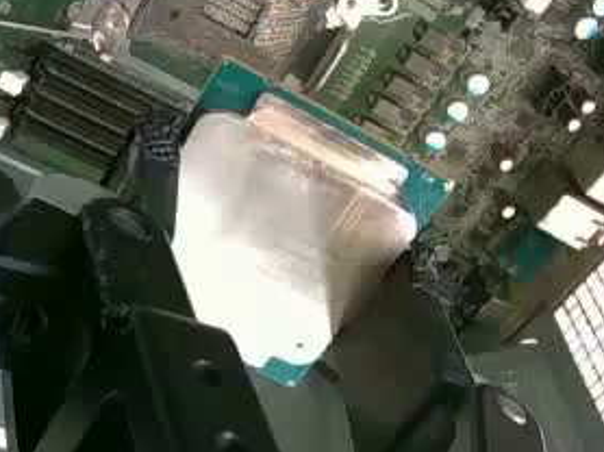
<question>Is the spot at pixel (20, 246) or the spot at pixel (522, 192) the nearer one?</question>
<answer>the spot at pixel (20, 246)</answer>
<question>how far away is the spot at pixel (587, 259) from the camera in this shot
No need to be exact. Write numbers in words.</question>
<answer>thirty-four centimetres</answer>
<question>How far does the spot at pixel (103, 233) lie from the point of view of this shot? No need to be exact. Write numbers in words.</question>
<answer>eleven centimetres</answer>
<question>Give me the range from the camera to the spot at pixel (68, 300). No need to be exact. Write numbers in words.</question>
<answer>ten centimetres</answer>
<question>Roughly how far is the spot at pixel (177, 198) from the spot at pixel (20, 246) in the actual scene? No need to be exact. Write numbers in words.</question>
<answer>three centimetres</answer>
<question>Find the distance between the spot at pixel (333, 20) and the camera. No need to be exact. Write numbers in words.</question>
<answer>thirty-one centimetres</answer>
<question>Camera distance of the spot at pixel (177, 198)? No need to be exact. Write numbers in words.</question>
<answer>thirteen centimetres</answer>
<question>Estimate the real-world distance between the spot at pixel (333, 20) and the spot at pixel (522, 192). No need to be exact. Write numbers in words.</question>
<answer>eleven centimetres</answer>
